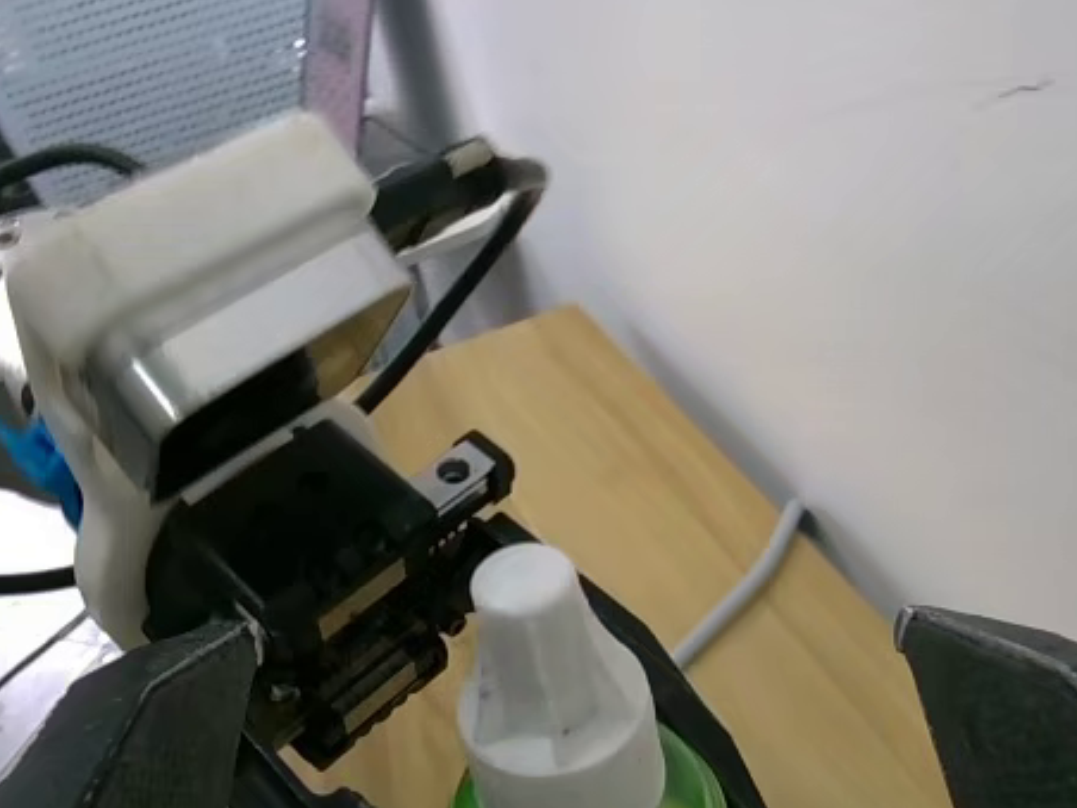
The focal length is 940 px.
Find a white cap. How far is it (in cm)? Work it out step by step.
Location: (558, 713)
Endpoints: (461, 725), (643, 677)
Size in the image = sqrt((643 - 461)^2 + (725 - 677)^2) = 188 px
Real size ≈ 2.7 cm
Depth = focal length * real size / size in the image = 940 * 2.7 / 188 = 13.5 cm
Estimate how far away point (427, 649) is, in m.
0.185
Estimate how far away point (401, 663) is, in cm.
18.0
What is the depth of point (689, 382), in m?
0.529
